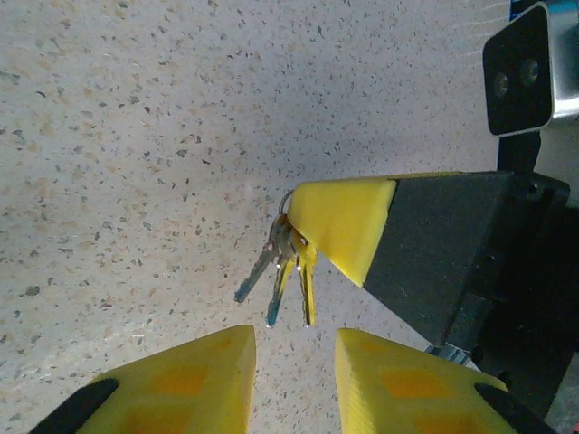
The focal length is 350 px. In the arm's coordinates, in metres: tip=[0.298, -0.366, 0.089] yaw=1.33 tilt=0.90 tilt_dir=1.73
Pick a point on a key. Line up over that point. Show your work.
Key: at (270, 252)
Where the gripper would land: (155, 281)
Offset right in the image ≈ 0.024 m
Offset up in the image ≈ 0.014 m
Image right, in the arm's axes = (cos(yaw), sin(yaw)) = (cos(1.33), sin(1.33)) = (0.238, 0.971)
Image up, in the arm's axes = (-sin(yaw), cos(yaw)) = (-0.971, 0.238)
Move = offset right * image right + offset up * image up = 0.024 * (0.238, 0.971) + 0.014 * (-0.971, 0.238) = (-0.008, 0.027) m
Goal = tip + move = (0.298, -0.366) + (-0.008, 0.027) = (0.290, -0.339) m
Distance to move = sqrt((-0.008)^2 + 0.027^2) = 0.028 m
Lined up already (within 0.02 m)? 0.028 >= 0.02, so no
